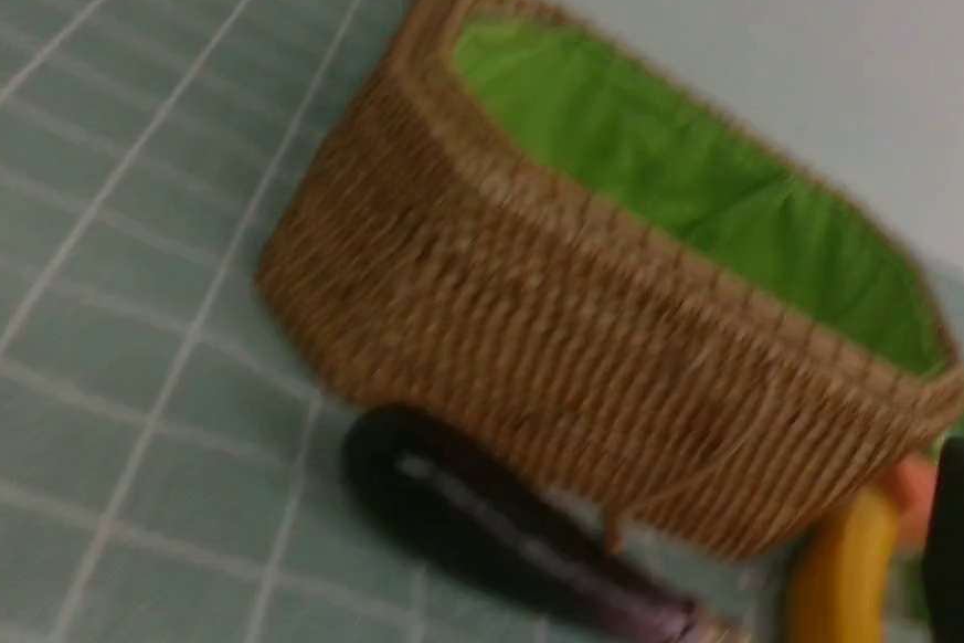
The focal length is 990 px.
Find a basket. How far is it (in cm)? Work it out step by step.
Position in the image: (565, 346)
Opposite edges: (329, 135), (904, 454)
Apparent size = sqrt((904 - 329)^2 + (454 - 135)^2) = 658 px
True size: about 24.3 cm
Depth = focal length * true size / apparent size = 990 * 24.3 / 658 = 36.6 cm
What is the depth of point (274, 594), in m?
0.305
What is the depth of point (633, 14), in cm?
73.2
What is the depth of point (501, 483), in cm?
34.0
